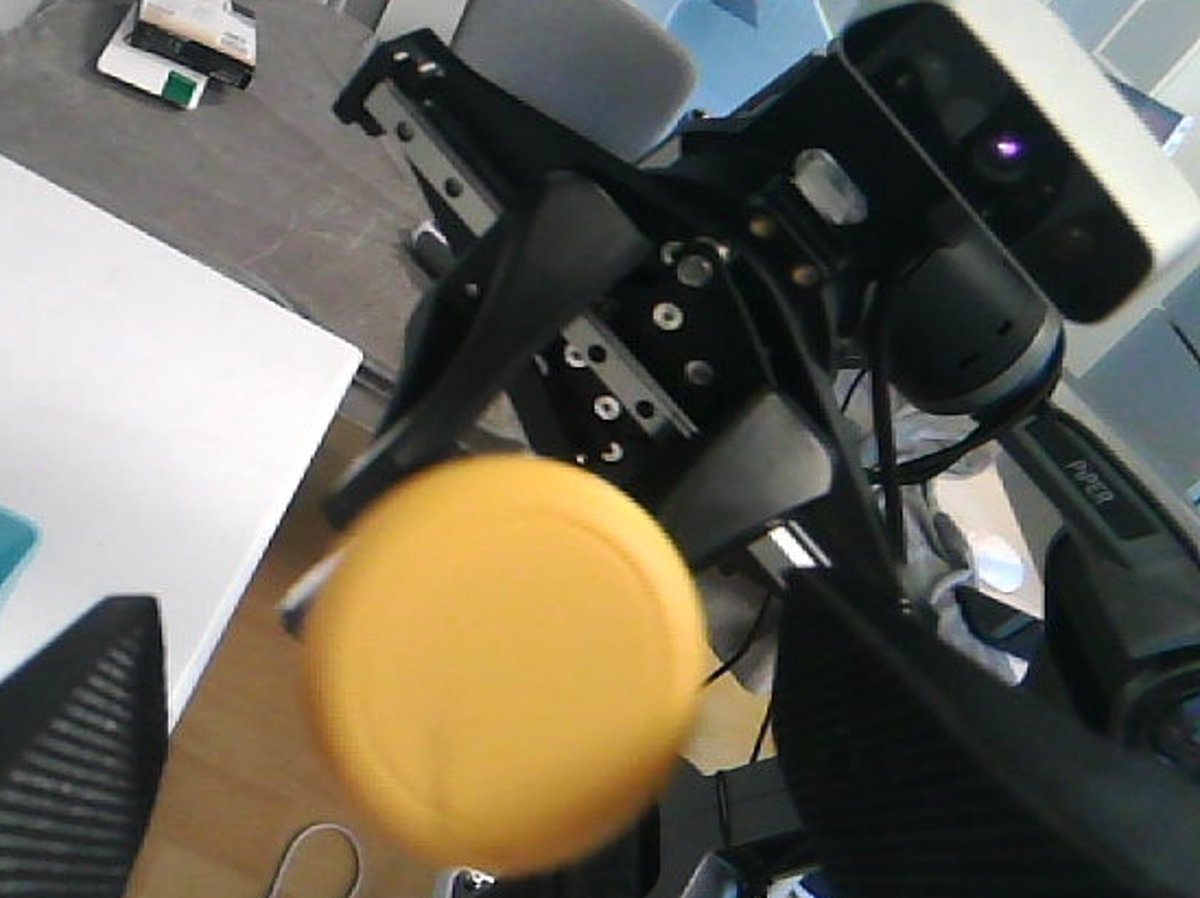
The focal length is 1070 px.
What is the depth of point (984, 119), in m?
0.190
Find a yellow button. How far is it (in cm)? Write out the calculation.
Pixel: (508, 654)
Edges: (415, 852), (589, 475)
Size in the image = sqrt((589 - 415)**2 + (852 - 475)**2) = 415 px
True size ~ 3.7 cm
Distance = focal length * true size / size in the image = 1070 * 3.7 / 415 = 9.5 cm
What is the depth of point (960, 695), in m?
0.087
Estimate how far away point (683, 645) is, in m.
0.097
